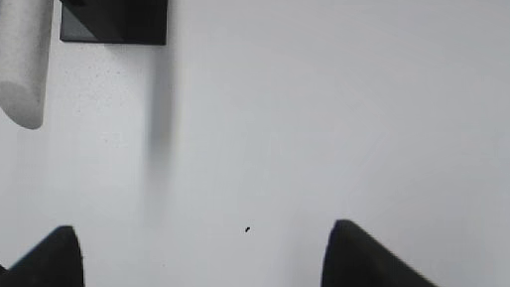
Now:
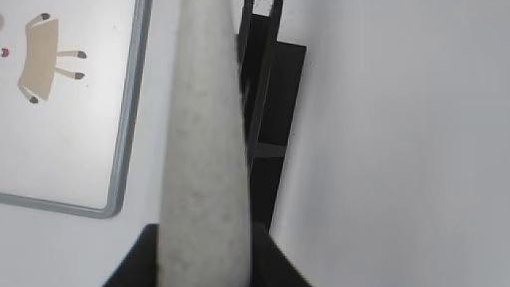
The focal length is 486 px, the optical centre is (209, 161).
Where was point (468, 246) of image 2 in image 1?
out of view
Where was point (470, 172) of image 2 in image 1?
out of view
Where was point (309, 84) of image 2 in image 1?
out of view
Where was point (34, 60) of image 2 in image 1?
out of view
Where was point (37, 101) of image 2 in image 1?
out of view
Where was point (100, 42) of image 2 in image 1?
out of view
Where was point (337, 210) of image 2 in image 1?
out of view
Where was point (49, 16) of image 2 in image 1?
out of view
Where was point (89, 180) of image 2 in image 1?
out of view
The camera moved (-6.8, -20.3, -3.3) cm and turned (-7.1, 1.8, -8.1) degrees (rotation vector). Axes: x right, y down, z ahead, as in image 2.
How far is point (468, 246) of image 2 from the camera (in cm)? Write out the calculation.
Match in image 1: out of view, so can't triangulate
Depth ~ 36.8 cm
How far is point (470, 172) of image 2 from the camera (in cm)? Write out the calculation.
Match in image 1: out of view, so can't triangulate
Depth ~ 36.4 cm
